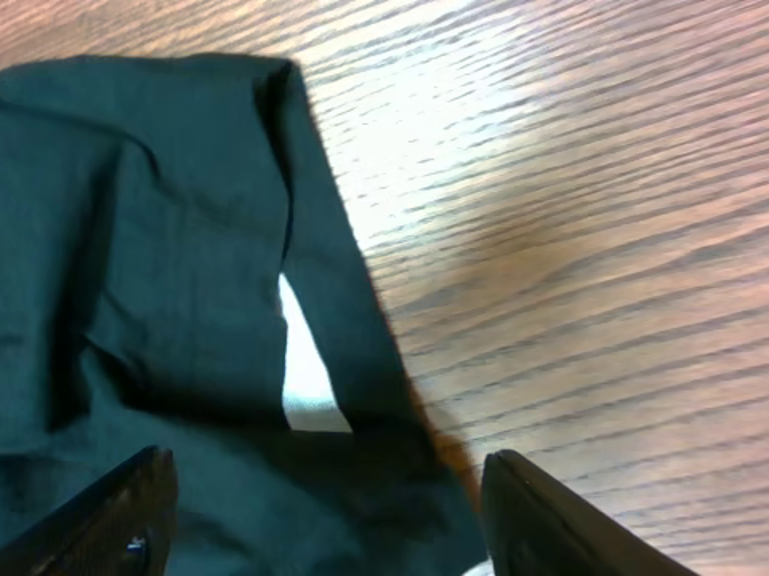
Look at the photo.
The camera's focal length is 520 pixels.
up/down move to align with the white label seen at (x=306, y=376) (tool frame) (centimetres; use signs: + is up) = -4.7
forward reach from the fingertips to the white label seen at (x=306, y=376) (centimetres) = 10.1
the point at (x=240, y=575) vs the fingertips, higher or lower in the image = lower
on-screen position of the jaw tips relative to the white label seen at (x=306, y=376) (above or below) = below
